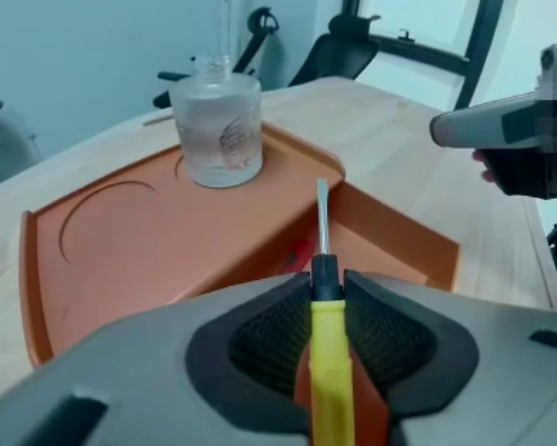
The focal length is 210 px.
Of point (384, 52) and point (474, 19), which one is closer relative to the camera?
point (474, 19)

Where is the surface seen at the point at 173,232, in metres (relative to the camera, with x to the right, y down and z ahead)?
(-0.067, 0.008, 0.138)

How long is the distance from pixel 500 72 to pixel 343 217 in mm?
1297

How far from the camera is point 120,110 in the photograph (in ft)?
4.74

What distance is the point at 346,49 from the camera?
31.43 inches

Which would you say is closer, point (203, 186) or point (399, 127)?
point (203, 186)

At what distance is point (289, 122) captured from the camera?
1.302 feet

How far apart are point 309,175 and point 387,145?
26.8cm

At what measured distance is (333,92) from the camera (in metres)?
0.56

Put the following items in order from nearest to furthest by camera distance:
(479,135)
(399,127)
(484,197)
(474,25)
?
(479,135) → (484,197) → (399,127) → (474,25)

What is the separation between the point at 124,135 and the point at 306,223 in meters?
0.40

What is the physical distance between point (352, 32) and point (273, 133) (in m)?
1.05

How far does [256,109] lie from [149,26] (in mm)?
1921

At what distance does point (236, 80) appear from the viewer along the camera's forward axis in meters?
0.12

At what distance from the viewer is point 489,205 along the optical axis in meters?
0.25

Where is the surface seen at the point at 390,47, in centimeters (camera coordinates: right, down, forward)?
(65.1, -102.6, 89.1)

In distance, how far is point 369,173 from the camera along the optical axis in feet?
0.95

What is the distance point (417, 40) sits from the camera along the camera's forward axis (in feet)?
2.54

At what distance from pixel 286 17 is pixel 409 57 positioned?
2.793 feet

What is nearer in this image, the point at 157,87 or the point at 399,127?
the point at 399,127

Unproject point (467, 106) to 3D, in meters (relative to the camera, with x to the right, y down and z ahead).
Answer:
(0.966, -0.552, 0.732)

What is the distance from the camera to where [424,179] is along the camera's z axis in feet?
0.94

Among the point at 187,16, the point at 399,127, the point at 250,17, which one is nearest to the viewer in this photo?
the point at 399,127
